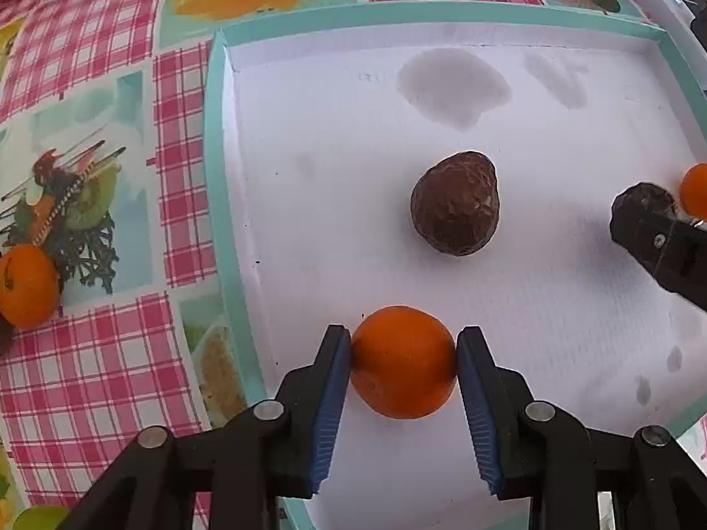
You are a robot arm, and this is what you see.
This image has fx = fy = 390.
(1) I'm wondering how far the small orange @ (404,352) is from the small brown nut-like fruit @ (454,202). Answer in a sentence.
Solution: The estimated distance from the small orange @ (404,352) to the small brown nut-like fruit @ (454,202) is 5.9 centimetres.
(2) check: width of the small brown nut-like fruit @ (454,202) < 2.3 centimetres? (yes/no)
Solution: no
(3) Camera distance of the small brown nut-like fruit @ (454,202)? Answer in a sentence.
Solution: The z-distance from the camera to the small brown nut-like fruit @ (454,202) is 14.1 centimetres.
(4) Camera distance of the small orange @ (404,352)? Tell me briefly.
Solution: The depth of the small orange @ (404,352) is 10.8 centimetres.
